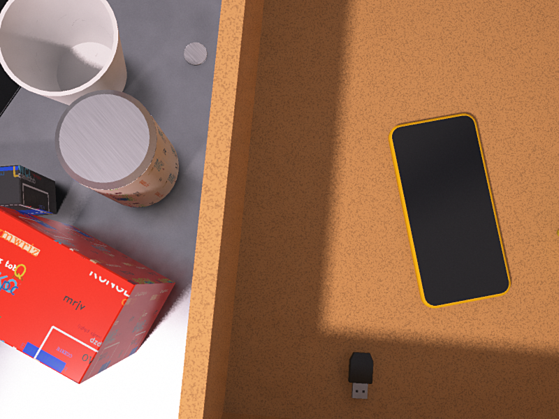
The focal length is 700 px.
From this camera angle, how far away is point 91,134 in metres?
0.454

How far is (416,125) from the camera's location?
0.571m

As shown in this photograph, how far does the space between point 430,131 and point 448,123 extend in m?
0.017

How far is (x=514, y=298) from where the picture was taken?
0.567 m

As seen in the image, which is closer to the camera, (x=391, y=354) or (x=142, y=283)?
(x=142, y=283)

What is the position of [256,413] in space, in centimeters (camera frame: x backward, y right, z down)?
(-55.4, -1.8, 16.1)

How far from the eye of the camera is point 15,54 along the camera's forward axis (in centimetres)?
50.9

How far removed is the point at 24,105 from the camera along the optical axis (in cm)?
57.8

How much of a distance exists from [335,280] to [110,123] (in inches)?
8.69

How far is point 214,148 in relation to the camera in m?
0.355

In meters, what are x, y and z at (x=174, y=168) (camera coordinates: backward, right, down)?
(-0.546, -0.082, -0.032)

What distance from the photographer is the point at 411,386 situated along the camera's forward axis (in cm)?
55.8

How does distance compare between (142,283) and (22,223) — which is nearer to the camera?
(22,223)

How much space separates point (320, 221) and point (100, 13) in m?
0.231

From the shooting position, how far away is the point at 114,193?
18.74 inches

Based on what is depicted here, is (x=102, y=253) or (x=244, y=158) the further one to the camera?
(x=244, y=158)

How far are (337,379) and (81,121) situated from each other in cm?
27.8
